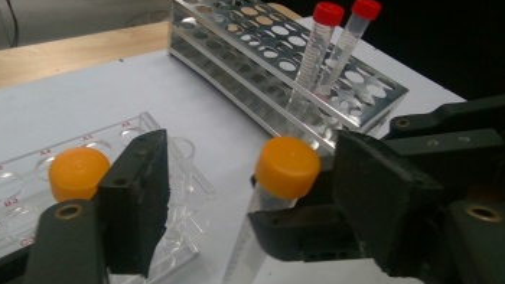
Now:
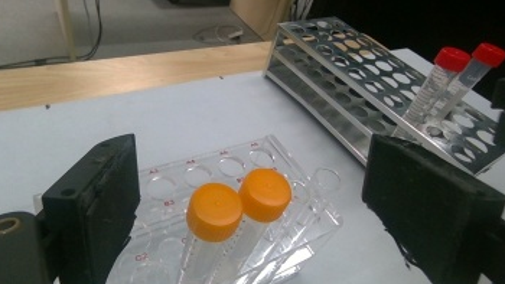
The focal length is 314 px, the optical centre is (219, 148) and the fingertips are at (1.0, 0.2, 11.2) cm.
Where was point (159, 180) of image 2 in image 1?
[2, 178]
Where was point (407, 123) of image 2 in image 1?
[300, 85]
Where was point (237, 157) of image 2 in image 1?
[102, 140]
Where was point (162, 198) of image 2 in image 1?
[3, 198]
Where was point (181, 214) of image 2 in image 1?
[25, 212]
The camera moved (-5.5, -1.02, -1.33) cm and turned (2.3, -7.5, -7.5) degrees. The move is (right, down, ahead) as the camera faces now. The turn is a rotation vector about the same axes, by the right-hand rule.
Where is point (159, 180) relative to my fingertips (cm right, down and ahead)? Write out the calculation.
Same point in image 1: (2, 178)
Lens distortion: small
Without the rotation = (2, 178) rotated by (-2.3, 7.5, 7.5) degrees = (55, 164)
Parallax in x = 55 - 159 = -104 px
Pixels from centre = 55 - 219 = -164 px
Depth = (focal length * move right - pixels from centre * move ahead) / parallax = (314 * (-5.5) - (-164) * (-1.33)) / (-104) = (-1727 - 218.12) / (-104) = -1945.12 / (-104) = 18.7 cm
Right of the camera = (x - centre x) * depth / focal length = (159 - 219) * 18.7 / 314 = -3.6 cm
Down from the camera = (y - centre y) * depth / focal length = (180 - 148) * 18.7 / 314 = 1.9 cm
From the fingertips = (right, down, depth) - fingertips = (-3.6, 1.9, 18.7) - (1.0, 0.2, 11.2) = (-4.6, 1.7, 7.5) cm
Would closing now pinch that exact spot? no
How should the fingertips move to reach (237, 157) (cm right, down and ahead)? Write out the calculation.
Same point in image 1: (102, 140)
Lens distortion: small
Without the rotation = (102, 140) rotated by (-2.3, 7.5, 7.5) degrees = (148, 141)
Parallax in x = 148 - 237 = -89 px
Pixels from centre = 148 - 219 = -71 px
Depth = (focal length * move right - pixels from centre * move ahead) / parallax = (314 * (-5.5) - (-71) * (-1.33)) / (-89) = (-1727 - 94.43) / (-89) = -1821.43 / (-89) = 20.5 cm
Right of the camera = (x - centre x) * depth / focal length = (237 - 219) * 20.5 / 314 = 1.2 cm
Down from the camera = (y - centre y) * depth / focal length = (157 - 148) * 20.5 / 314 = 0.6 cm
From the fingertips = (right, down, depth) - fingertips = (1.2, 0.6, 20.5) - (1.0, 0.2, 11.2) = (0.2, 0.4, 9.3) cm
Would closing now pinch that exact spot? no
